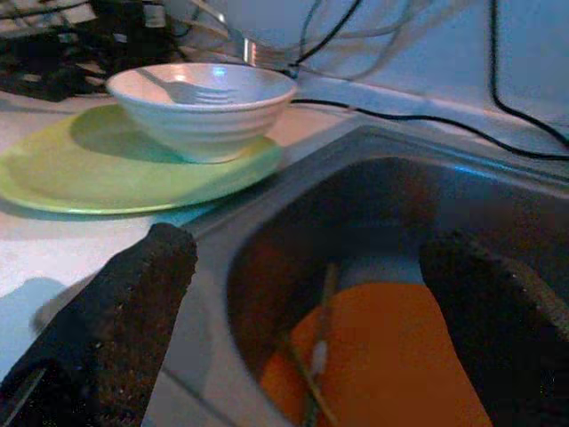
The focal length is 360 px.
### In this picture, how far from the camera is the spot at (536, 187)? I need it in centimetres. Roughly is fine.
approximately 36 centimetres

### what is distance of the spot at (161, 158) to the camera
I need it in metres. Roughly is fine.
approximately 0.32 metres

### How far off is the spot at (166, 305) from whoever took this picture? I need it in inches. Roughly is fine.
approximately 3 inches

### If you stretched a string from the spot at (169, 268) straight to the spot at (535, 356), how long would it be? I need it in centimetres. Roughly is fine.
approximately 8 centimetres

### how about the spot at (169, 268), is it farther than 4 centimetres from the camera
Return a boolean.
true

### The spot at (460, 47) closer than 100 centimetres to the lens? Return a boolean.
true

